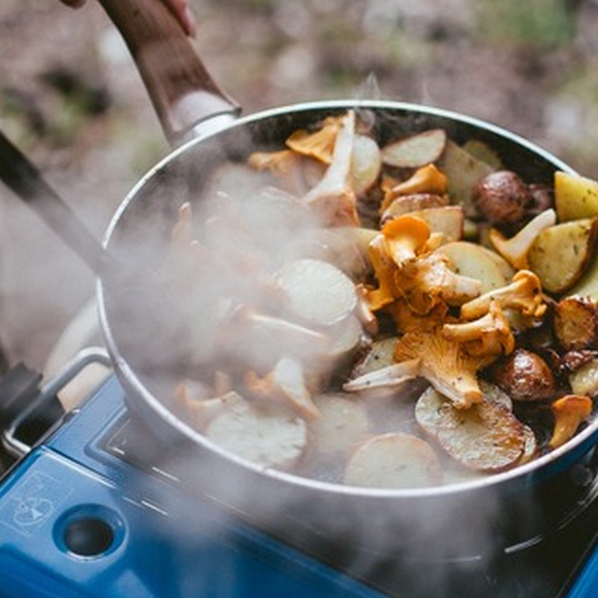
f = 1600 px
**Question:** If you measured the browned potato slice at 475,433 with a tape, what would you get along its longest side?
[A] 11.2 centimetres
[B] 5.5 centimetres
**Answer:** [B] 5.5 centimetres

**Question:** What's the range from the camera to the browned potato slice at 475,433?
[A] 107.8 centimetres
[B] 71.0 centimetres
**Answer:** [B] 71.0 centimetres

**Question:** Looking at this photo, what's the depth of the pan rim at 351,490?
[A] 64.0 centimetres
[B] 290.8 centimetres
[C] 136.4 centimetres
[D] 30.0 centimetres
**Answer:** [A] 64.0 centimetres

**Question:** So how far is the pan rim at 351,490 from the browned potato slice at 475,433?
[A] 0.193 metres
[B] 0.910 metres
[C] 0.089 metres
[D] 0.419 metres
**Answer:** [C] 0.089 metres

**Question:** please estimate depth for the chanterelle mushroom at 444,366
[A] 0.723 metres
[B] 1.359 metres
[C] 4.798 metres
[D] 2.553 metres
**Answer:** [A] 0.723 metres

